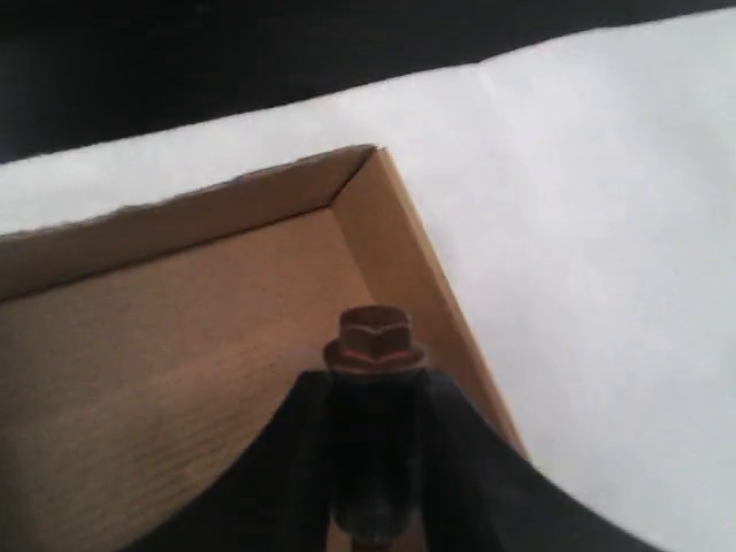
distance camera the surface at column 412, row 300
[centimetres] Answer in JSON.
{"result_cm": 17.8}
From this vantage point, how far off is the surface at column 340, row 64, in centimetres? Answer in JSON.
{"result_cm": 23.0}
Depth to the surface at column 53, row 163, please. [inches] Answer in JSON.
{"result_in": 7.3}
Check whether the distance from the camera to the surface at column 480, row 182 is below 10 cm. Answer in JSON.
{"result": false}
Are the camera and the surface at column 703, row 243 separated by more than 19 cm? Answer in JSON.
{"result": true}
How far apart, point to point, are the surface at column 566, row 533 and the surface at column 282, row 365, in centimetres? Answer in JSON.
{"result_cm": 13.6}
